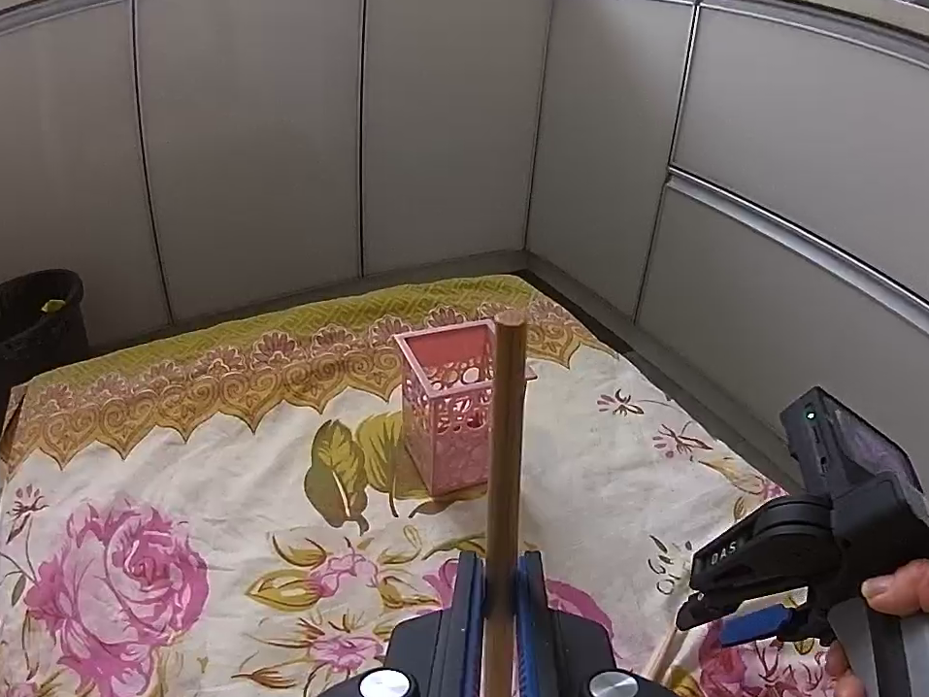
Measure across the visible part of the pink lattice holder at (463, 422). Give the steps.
True span ≈ 12.3 cm
Edges: (443, 326), (458, 489)
Apparent span = √((458 − 443)² + (489 − 326)²) = 164 px
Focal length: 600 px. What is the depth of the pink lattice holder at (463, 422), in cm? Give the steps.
Depth = focal length × true span ÷ apparent span = 600 × 12.3 ÷ 164 = 45.0 cm
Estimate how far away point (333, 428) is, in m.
0.493
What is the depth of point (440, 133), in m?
1.096
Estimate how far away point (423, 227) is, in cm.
122.1
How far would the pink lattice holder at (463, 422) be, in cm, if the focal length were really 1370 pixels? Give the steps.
Depth = focal length × true span ÷ apparent span = 1370 × 12.3 ÷ 164 = 102.8 cm
